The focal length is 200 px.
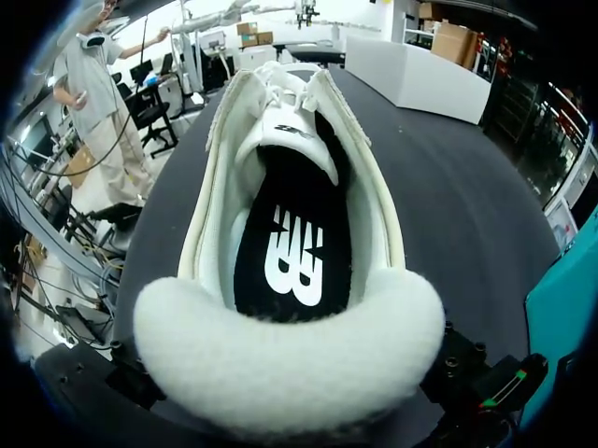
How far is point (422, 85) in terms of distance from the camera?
27.4 centimetres

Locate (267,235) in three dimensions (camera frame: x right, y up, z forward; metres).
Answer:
(-0.015, -0.007, 0.090)

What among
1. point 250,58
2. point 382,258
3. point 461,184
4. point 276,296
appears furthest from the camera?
point 250,58

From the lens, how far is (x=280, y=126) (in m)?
0.074

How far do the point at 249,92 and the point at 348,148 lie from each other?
0.160 feet

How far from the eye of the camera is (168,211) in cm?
17.1

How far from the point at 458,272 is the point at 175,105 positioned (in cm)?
243.3

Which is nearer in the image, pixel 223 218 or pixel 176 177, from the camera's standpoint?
pixel 223 218

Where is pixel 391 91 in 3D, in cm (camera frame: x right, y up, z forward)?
(19.6, 27.6, 32.5)

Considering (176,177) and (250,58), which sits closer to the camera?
(176,177)

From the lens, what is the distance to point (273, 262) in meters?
0.095

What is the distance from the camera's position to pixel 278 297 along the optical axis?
8.3cm

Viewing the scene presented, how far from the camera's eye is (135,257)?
0.457 feet

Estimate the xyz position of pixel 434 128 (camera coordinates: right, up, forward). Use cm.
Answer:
(25.3, 17.2, 28.0)

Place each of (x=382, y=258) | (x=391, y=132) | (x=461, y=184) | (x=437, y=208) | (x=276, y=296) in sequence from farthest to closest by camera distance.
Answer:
(x=391, y=132), (x=461, y=184), (x=437, y=208), (x=276, y=296), (x=382, y=258)

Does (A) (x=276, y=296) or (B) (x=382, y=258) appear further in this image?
(A) (x=276, y=296)

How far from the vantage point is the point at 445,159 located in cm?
21.9

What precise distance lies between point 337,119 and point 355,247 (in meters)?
0.056

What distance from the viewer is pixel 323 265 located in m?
0.097

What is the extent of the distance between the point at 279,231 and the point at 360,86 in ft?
1.613

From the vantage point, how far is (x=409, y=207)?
166 mm

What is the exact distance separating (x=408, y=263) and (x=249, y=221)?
12.1cm

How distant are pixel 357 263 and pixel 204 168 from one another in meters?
0.201
